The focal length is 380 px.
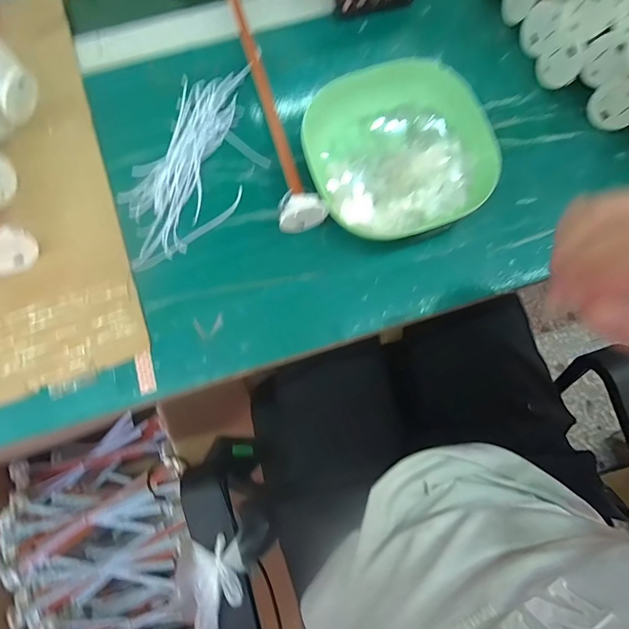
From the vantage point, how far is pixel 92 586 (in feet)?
2.441

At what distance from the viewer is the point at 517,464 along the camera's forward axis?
39.4 cm

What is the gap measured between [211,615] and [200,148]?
450mm

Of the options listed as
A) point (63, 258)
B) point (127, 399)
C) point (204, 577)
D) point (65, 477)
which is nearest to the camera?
point (127, 399)

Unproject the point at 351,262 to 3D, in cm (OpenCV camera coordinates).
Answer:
(3.0, -4.2, 30.8)

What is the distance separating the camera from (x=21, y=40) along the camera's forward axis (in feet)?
1.102

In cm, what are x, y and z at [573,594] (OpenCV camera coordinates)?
(15.6, 16.8, 22.8)

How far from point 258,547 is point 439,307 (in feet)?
1.162

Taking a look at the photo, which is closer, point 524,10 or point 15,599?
point 524,10

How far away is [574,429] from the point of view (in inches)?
38.45

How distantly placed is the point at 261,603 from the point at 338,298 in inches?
18.03

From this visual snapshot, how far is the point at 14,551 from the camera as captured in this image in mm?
714

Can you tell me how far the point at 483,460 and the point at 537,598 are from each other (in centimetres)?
16.9

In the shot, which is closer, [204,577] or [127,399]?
[127,399]

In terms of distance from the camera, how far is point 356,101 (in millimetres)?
330

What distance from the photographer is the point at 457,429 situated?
0.460 metres

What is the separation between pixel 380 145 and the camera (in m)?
0.326

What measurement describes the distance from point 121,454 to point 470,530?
73.5cm

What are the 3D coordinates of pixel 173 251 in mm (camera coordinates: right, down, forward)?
(-115, -52, 309)

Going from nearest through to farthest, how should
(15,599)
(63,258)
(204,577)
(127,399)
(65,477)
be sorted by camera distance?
(127,399) < (63,258) < (204,577) < (15,599) < (65,477)

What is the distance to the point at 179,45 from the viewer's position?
34.9cm

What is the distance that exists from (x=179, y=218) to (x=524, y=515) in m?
0.397

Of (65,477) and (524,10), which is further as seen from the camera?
(65,477)
